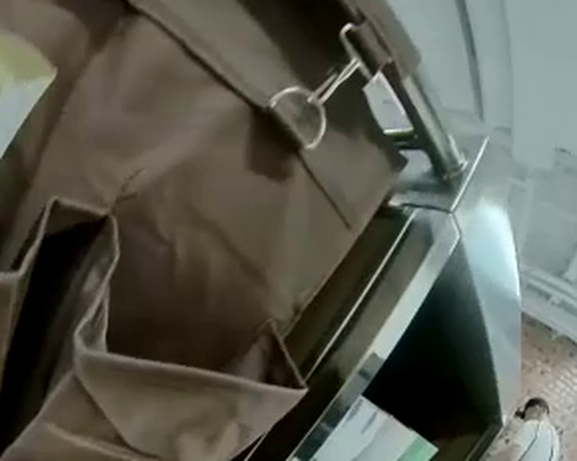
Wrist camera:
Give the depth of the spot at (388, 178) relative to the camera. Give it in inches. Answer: 7.4
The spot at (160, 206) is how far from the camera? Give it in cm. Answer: 11.5
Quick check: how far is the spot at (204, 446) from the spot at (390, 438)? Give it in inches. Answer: 14.9
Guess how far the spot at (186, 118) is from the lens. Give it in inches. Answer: 4.5
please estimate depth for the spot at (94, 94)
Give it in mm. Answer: 96
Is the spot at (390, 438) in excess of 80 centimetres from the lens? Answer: No.
